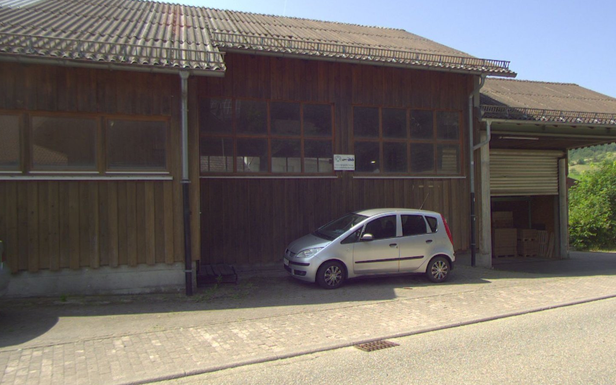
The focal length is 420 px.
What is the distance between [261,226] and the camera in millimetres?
10549

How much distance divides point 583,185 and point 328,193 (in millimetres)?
23099

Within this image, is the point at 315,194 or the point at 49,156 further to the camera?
the point at 315,194

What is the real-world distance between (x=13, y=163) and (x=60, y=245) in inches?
92.5

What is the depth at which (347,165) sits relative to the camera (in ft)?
36.9

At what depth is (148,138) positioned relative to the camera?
968 cm

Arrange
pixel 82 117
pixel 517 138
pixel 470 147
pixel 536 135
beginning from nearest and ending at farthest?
1. pixel 82 117
2. pixel 470 147
3. pixel 536 135
4. pixel 517 138

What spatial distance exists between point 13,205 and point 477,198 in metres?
11.2

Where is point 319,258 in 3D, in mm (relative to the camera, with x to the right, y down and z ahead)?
(244, 1270, 8472)

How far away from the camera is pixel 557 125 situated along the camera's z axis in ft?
45.2

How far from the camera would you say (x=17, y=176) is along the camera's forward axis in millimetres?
7125

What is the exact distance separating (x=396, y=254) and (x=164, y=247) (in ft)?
15.4

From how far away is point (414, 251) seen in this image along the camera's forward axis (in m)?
9.04

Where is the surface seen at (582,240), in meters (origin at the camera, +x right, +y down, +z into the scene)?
(15.37, 2.62, 23.42)

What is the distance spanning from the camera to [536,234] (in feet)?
67.2

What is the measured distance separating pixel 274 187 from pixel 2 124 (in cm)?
566

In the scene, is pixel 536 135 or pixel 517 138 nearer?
pixel 536 135

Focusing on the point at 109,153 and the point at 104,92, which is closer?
the point at 104,92

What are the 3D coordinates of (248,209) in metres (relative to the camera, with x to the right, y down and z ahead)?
(-1.46, 0.41, 10.46)

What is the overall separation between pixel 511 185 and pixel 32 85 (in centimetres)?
1763

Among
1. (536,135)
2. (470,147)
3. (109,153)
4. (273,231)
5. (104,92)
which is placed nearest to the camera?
(104,92)

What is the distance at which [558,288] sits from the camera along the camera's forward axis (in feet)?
27.7

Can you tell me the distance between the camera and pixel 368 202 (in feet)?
37.4
